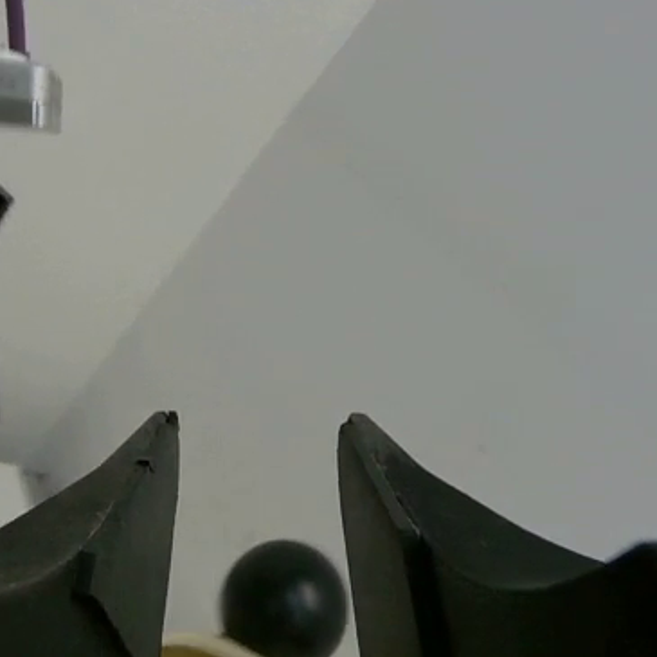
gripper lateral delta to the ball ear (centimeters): right 0.8
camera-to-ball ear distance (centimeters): 36.9
